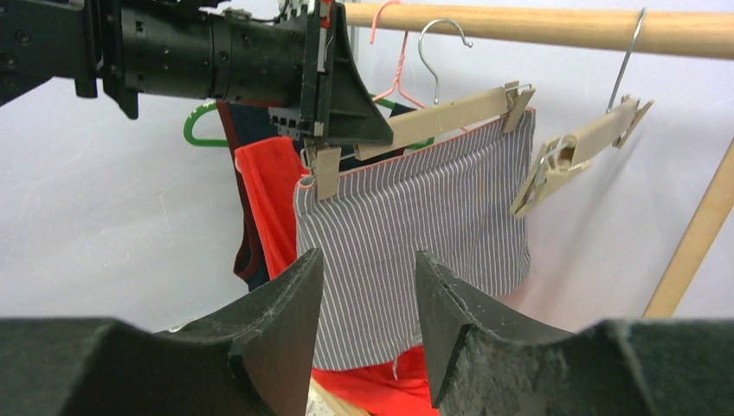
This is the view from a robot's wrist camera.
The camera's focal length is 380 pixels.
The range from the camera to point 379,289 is 44.0 cm.
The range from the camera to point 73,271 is 62.8 cm.
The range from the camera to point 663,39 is 26.4 cm.
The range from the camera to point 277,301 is 8.9 cm.
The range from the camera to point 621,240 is 48.9 cm.
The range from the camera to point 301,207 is 34.5 cm.
